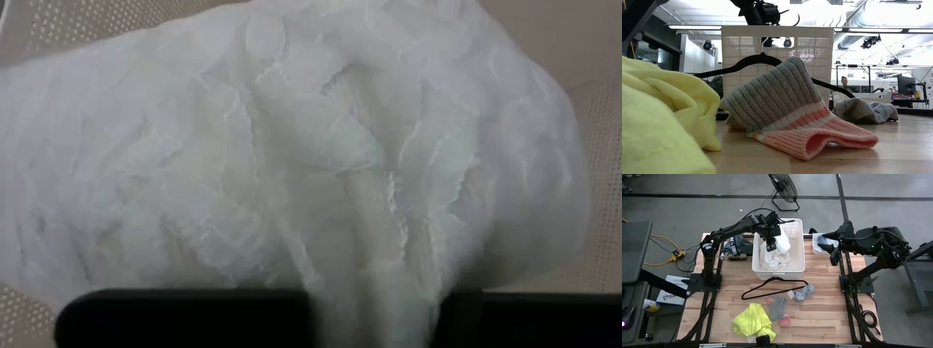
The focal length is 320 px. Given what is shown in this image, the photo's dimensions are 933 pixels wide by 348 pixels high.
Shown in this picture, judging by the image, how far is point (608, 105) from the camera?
23.1 cm

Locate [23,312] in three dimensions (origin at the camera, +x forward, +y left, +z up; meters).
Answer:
(0.159, 0.148, -0.070)

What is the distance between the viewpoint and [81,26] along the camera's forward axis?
16.4 cm

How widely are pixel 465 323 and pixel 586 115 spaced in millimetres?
289

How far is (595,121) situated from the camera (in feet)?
0.778

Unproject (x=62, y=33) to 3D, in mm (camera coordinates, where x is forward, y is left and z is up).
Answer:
(154, 124, 72)

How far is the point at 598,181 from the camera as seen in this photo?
22.5 cm

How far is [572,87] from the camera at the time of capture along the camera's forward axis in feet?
0.798

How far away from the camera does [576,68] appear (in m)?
0.231

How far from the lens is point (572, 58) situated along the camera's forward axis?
0.225 metres

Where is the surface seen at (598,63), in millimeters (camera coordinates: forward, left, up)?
(224, -205, 82)

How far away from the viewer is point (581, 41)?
0.214 meters

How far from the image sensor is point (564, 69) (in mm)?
235
